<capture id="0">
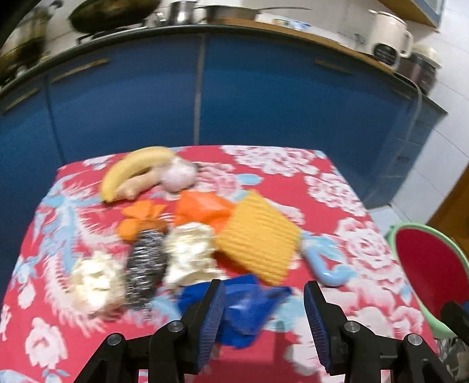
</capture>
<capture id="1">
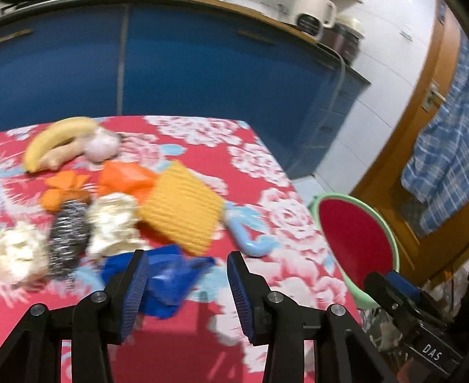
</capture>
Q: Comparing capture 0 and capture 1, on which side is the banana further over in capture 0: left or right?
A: Right.
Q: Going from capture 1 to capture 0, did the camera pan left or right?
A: Left.
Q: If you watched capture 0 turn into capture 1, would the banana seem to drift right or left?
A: Left.
